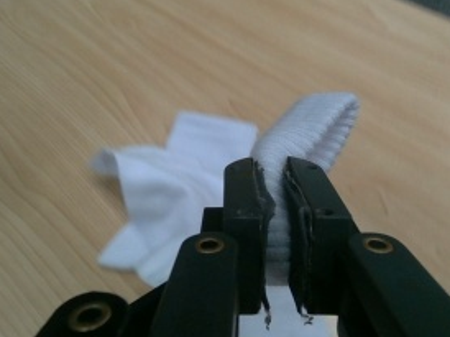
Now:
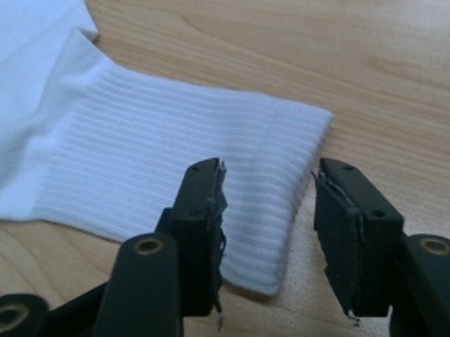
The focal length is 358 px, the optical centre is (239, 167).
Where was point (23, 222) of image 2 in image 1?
out of view
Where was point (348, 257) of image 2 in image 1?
on the gripper
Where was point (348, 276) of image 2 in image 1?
on the gripper
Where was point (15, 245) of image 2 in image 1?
out of view
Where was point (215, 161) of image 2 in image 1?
on the gripper
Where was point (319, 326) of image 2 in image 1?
out of view
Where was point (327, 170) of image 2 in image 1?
on the gripper
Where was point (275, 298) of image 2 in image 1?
out of view
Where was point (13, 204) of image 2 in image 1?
out of view
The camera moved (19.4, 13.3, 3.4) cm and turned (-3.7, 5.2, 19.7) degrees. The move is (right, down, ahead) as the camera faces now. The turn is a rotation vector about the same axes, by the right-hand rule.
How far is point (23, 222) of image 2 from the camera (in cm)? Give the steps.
Same point in image 1: out of view, so can't triangulate
Estimated depth ≈ 14.4 cm
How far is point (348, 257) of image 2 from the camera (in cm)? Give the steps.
Same point in image 1: it moves with the camera, so can't triangulate
Estimated depth ≈ 7.8 cm
